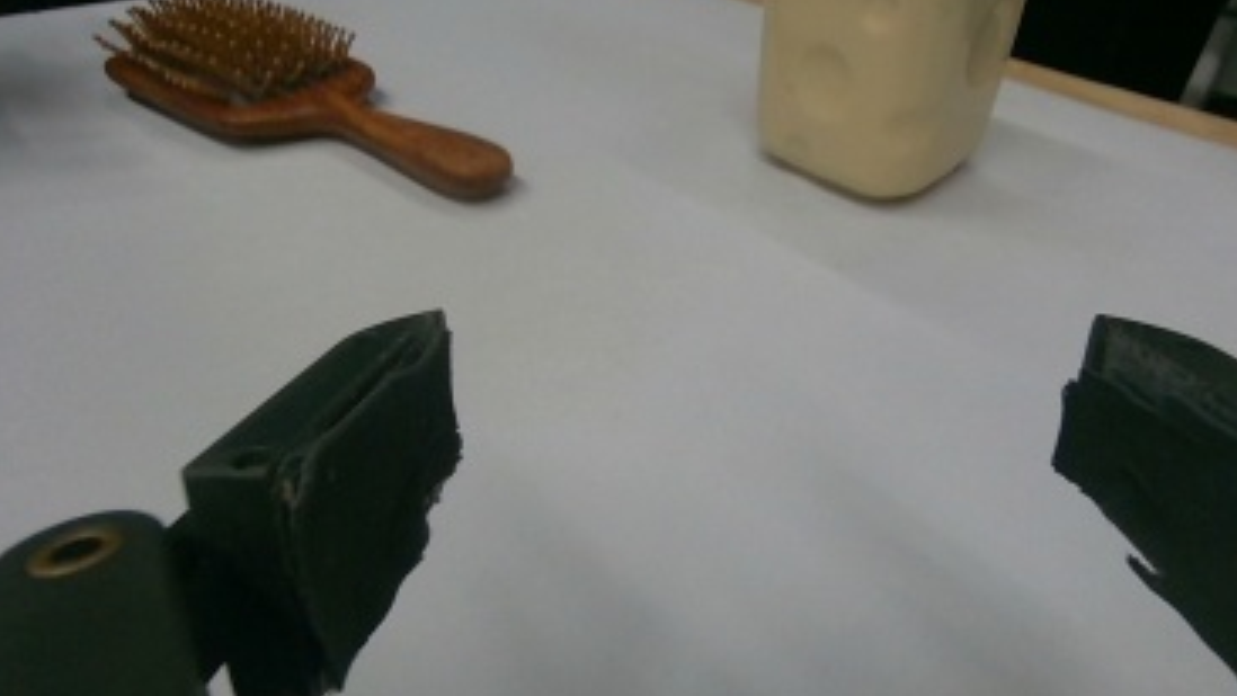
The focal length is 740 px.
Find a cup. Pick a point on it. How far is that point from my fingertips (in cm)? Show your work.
Where the fingertips would meet: pixel (742, 366), depth ≈ 11.2 cm
Cup: pixel (900, 32), depth ≈ 25.7 cm
Ahead = object depth − fingertip depth = 25.7 − 11.2 = 14.5 cm
Right of the fingertips ≈ 6.7 cm
Down from the fingertips ≈ -10.7 cm
Distance = √(ahead² + right² + down²) = √(14.5² + 6.7² + (-10.7)²) = 19.2 cm
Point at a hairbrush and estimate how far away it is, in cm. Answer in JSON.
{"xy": [275, 82], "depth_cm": 33.1}
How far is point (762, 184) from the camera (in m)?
0.32
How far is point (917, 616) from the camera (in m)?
0.16
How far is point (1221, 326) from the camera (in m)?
0.25
